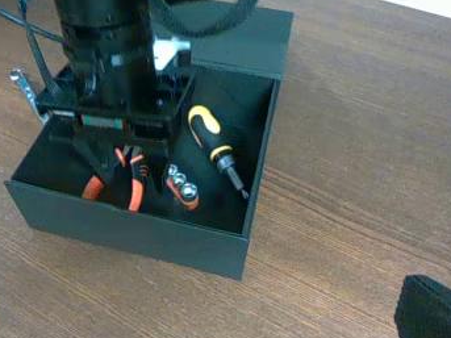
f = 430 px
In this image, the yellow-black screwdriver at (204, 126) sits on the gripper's right.
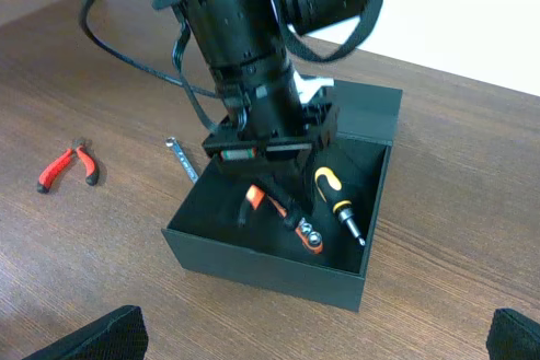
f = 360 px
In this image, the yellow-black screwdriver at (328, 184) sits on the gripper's right.
